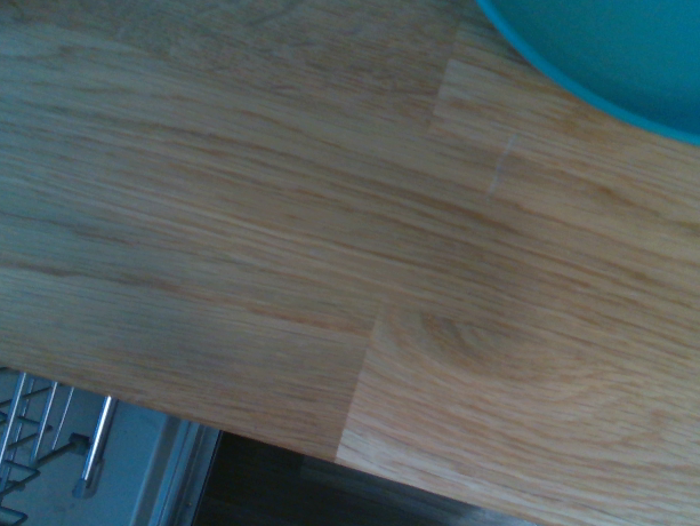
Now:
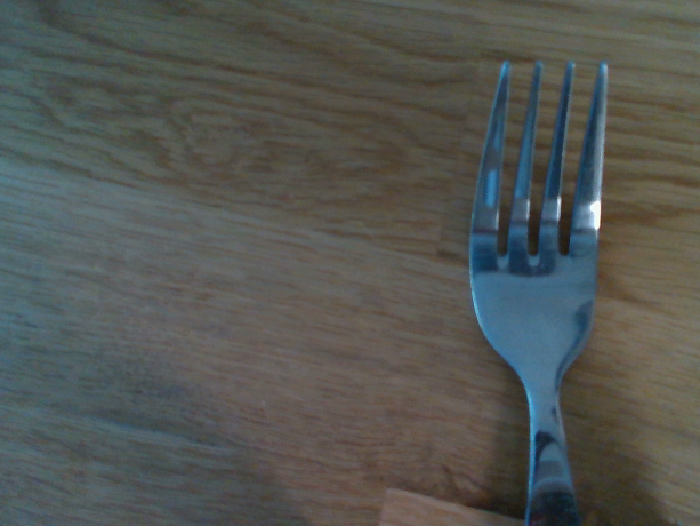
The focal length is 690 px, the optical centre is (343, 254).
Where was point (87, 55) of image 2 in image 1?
out of view
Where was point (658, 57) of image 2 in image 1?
out of view
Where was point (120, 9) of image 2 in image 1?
out of view
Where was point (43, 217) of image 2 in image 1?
out of view
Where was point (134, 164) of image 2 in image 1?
out of view
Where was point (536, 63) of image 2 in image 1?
out of view
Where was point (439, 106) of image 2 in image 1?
out of view
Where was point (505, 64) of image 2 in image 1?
out of view
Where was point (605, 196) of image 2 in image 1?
out of view
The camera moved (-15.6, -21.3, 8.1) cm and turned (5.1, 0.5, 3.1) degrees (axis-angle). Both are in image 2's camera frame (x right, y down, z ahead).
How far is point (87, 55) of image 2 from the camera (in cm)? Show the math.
Same point in image 1: out of view, so can't triangulate
Depth by eye ≈ 17.2 cm
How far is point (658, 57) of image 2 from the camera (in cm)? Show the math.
Same point in image 1: out of view, so can't triangulate
Depth by eye ≈ 17.2 cm
